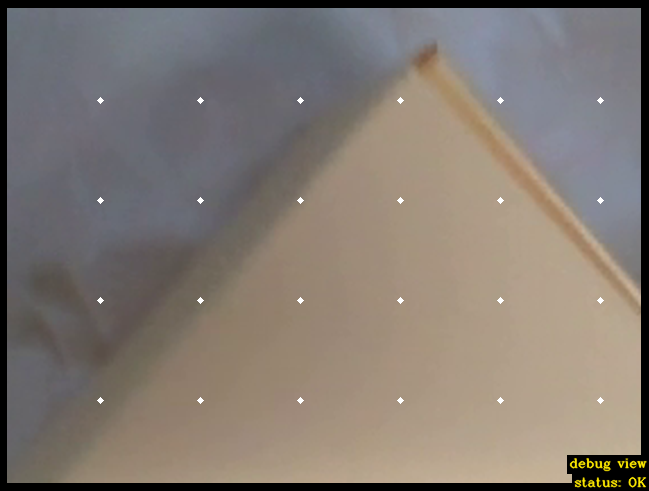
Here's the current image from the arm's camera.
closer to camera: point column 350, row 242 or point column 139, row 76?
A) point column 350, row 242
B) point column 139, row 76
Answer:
A) point column 350, row 242
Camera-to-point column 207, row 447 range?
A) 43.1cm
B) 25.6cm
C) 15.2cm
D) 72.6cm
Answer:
C) 15.2cm
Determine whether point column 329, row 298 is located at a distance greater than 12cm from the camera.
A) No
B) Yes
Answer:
B) Yes
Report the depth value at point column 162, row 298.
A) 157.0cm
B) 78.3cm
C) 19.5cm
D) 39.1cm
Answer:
C) 19.5cm
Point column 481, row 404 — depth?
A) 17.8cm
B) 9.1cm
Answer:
A) 17.8cm
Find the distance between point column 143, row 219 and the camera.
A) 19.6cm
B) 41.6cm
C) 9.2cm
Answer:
A) 19.6cm
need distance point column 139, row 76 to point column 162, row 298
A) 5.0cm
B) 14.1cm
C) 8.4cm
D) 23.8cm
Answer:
A) 5.0cm
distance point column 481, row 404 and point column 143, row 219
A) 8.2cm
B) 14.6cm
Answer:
A) 8.2cm
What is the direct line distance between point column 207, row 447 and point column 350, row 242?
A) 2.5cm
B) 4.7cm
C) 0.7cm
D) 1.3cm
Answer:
B) 4.7cm
